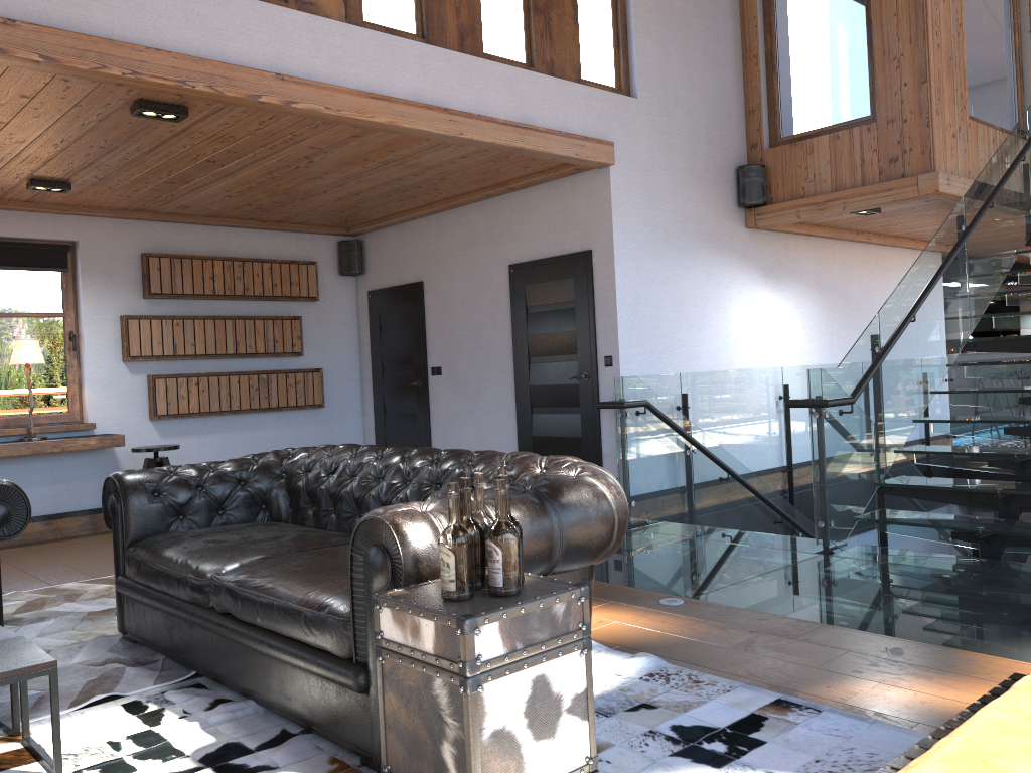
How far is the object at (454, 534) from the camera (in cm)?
220.6
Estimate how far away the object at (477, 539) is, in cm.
230.2
